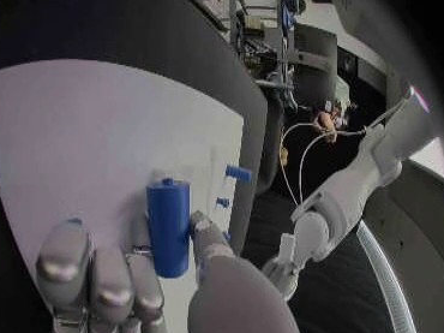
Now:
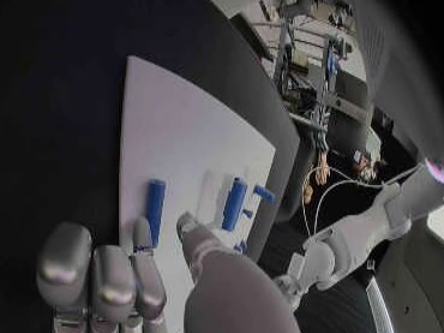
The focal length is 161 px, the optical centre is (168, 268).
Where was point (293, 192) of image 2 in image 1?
[269, 160]
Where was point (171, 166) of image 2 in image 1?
[97, 191]
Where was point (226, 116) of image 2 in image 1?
[170, 92]
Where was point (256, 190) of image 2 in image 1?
[229, 172]
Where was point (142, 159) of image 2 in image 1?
[48, 203]
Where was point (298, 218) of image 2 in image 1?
[278, 182]
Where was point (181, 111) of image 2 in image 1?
[94, 107]
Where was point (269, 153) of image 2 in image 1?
[239, 126]
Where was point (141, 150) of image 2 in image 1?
[42, 193]
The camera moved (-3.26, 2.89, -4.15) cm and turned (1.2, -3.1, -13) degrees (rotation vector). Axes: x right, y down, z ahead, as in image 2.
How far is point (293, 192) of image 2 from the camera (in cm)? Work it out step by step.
In image 1: (269, 160)
Lens distortion: too large to triangulate
Estimated depth ≈ 104.0 cm
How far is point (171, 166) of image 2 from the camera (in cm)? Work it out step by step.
In image 1: (97, 191)
Lens distortion: too large to triangulate
Estimated depth ≈ 13.8 cm
